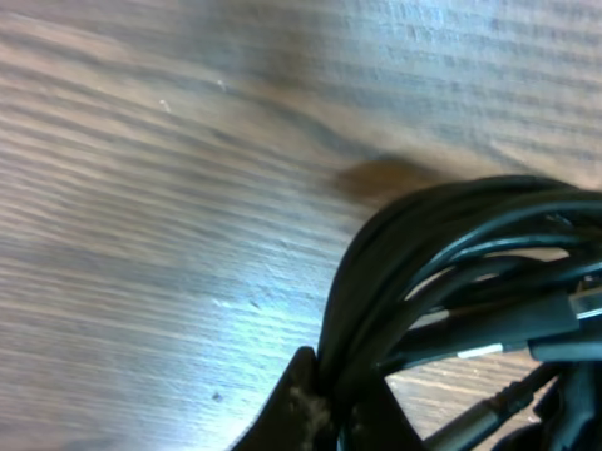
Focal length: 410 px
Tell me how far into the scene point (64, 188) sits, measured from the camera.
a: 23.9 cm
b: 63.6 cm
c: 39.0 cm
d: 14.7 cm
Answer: d
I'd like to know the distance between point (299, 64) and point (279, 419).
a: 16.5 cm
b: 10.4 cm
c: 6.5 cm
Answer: b
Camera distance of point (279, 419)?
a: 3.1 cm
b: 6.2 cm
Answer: b
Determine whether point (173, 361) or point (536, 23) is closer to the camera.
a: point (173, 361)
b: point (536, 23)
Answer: b
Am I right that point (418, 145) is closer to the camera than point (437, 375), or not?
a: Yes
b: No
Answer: a
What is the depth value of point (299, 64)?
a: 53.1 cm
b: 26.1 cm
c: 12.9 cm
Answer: c
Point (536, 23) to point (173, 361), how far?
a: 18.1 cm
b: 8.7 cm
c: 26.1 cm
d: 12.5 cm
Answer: a
